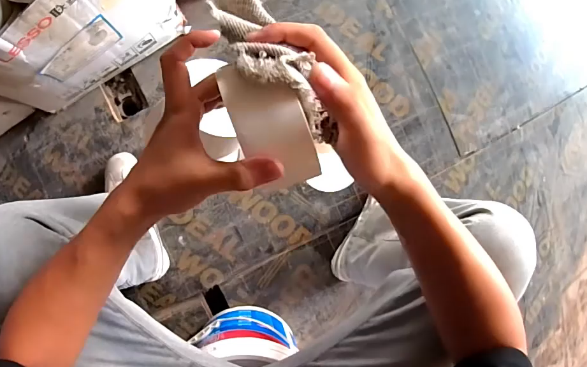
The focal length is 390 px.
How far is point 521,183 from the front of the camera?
0.888m

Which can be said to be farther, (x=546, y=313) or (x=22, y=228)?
(x=546, y=313)

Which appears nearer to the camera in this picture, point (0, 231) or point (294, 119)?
point (294, 119)

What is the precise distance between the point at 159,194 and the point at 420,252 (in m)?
0.218

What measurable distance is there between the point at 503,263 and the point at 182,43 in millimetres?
369

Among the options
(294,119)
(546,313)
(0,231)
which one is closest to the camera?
(294,119)

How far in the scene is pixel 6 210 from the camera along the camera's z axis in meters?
0.333

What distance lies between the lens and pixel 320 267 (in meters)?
0.839

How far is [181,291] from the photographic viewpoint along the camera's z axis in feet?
2.635

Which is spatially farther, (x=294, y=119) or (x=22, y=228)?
(x=22, y=228)

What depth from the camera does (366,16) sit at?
0.822 metres

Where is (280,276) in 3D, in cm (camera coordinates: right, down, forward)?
(-2.5, 19.8, 82.1)

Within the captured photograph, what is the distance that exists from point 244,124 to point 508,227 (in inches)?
11.98

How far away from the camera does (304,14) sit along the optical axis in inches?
31.62

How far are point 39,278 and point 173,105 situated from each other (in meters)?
0.190

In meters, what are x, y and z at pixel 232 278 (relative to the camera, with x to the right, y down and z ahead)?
(-0.129, 0.203, 0.814)

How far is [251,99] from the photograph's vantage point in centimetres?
26.3

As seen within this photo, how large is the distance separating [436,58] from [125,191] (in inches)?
31.03

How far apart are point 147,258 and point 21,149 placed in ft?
1.356

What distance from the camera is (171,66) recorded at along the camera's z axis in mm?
283

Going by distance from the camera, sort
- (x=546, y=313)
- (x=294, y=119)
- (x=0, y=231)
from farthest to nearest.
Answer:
(x=546, y=313) → (x=0, y=231) → (x=294, y=119)

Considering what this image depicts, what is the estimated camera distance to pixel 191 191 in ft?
0.872

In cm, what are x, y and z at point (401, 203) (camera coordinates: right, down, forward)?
(8.6, 1.5, 30.1)
